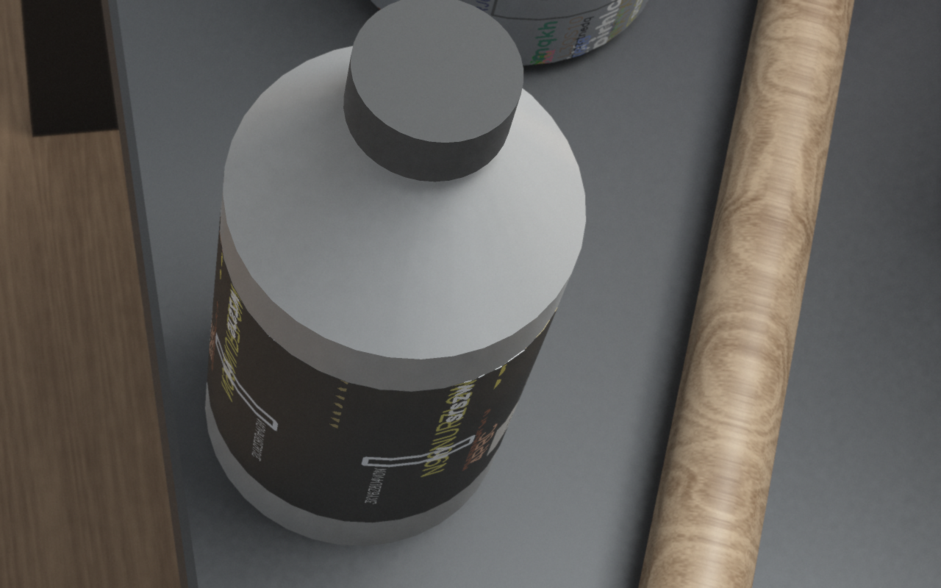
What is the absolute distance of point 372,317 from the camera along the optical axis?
0.361 metres

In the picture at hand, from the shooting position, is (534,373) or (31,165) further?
(31,165)

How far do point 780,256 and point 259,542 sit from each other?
0.457 feet

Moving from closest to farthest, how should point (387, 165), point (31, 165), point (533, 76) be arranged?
point (387, 165) → point (533, 76) → point (31, 165)

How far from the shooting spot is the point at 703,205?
0.507m

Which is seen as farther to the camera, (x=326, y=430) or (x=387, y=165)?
(x=326, y=430)

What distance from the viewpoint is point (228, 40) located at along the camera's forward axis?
0.508m

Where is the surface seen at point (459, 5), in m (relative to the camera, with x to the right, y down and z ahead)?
(-0.002, -0.050, 0.349)

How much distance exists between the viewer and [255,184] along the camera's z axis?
0.369 m

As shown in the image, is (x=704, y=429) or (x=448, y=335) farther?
(x=704, y=429)

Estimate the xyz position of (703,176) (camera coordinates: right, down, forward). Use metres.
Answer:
(0.060, -0.030, 0.511)

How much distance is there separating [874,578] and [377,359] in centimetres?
16.0

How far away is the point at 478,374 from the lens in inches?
14.94

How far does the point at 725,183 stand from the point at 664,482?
3.24 inches

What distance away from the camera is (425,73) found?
0.342 meters

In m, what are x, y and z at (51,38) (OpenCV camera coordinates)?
(-0.262, -0.159, 1.247)

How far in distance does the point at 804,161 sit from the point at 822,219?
2.7 cm

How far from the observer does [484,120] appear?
339 millimetres

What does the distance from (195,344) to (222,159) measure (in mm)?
51

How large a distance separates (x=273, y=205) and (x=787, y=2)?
0.645 ft

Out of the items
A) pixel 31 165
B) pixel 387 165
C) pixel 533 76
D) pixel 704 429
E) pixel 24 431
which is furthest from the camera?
pixel 31 165

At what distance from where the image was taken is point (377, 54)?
0.342 meters

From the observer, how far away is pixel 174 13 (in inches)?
20.07
